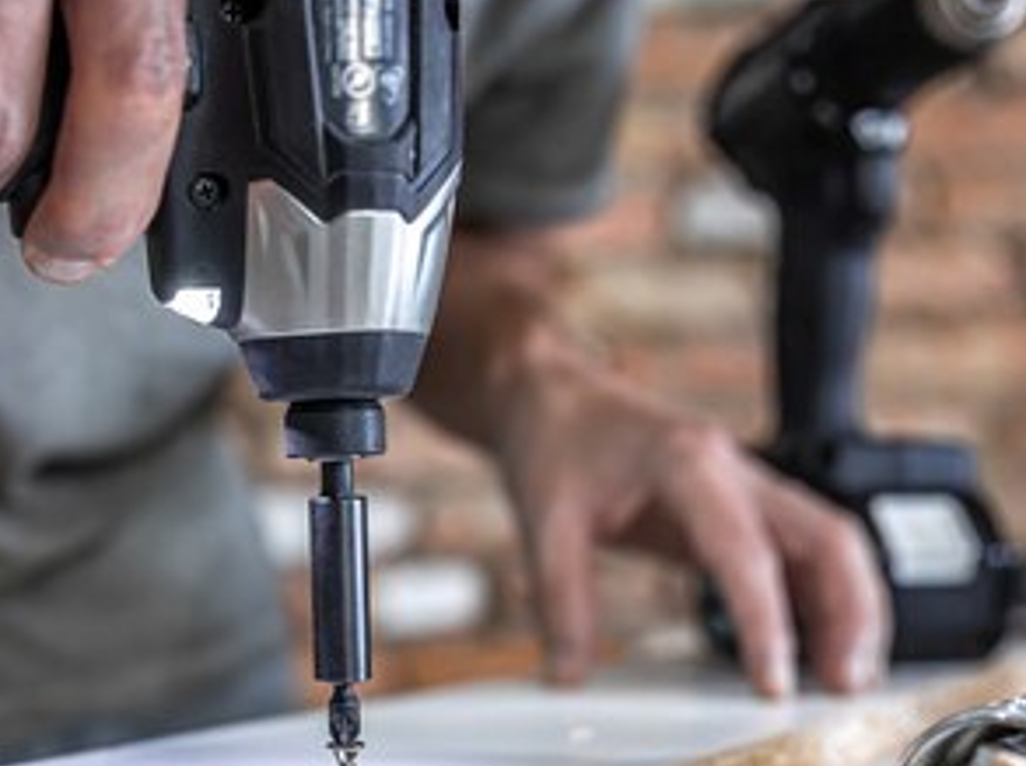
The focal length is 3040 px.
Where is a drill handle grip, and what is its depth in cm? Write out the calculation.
Location: (828, 299)
Opposite edges: (807, 445), (849, 159)
Size in pixels = √((849 - 807)² + (445 - 159)²) = 289 px
Physical size ≈ 8.0 cm
Distance = focal length × physical size / size in pixels = 3040 × 8.0 / 289 = 84.2 cm
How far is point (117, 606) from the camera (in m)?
0.879
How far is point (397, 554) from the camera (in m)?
1.210
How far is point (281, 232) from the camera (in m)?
0.564
